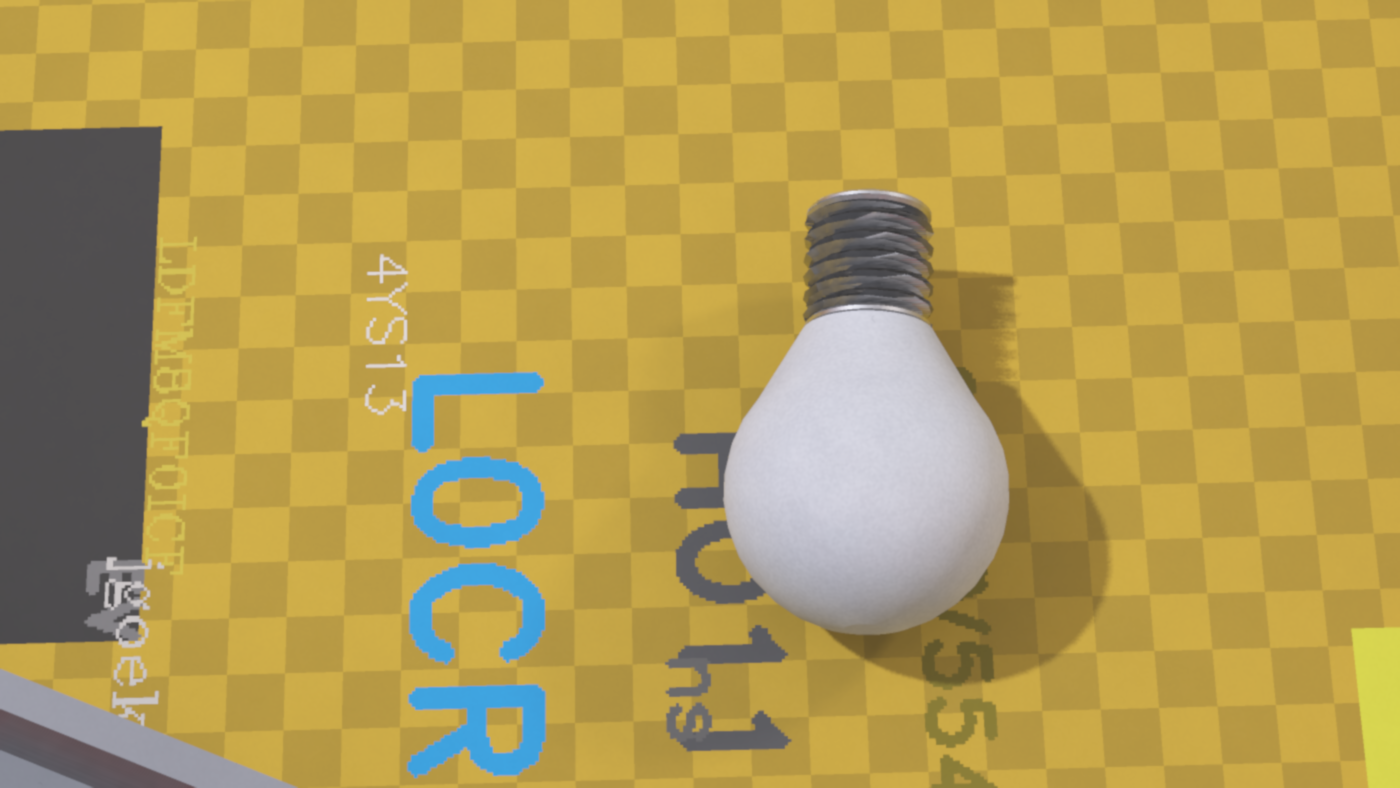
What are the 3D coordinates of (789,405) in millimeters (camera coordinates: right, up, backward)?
(17, -2, -494)

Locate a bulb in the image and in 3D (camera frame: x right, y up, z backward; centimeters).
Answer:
(867, 438), at (3.1, -0.8, -48.5)

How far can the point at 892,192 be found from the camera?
1.697 feet

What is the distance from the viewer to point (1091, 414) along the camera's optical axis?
543mm

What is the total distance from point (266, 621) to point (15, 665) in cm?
5.0

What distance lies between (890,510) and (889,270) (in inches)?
2.15

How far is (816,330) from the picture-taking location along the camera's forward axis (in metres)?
0.509

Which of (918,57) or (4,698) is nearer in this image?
(4,698)

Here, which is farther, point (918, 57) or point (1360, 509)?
point (918, 57)

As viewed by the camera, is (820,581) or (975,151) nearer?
(820,581)

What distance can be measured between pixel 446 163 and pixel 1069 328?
136 mm

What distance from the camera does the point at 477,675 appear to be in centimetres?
52.7

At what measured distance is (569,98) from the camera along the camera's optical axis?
568mm

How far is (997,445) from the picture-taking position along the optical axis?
0.501 meters

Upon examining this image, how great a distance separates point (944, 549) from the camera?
1.600 feet

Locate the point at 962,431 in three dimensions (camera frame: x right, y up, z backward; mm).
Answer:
(49, -7, -492)

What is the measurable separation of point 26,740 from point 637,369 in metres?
0.145

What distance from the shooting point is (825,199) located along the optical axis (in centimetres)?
52.0
